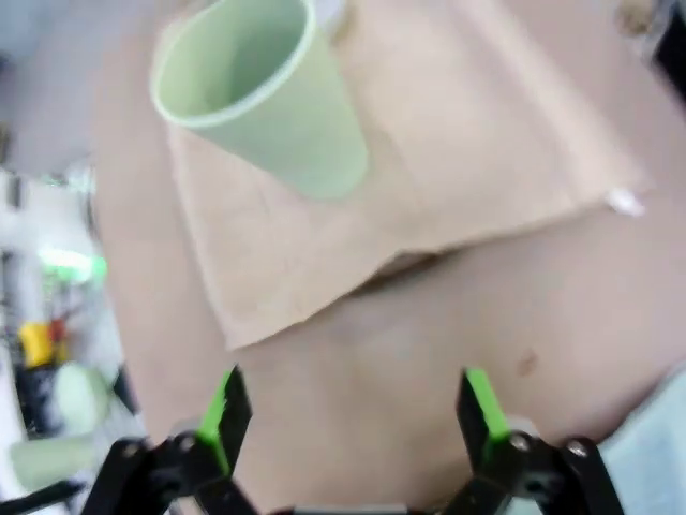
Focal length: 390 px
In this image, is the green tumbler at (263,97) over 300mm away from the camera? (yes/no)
no

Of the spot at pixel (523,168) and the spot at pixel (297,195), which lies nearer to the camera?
The spot at pixel (523,168).

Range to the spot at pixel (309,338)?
Maybe 296mm.

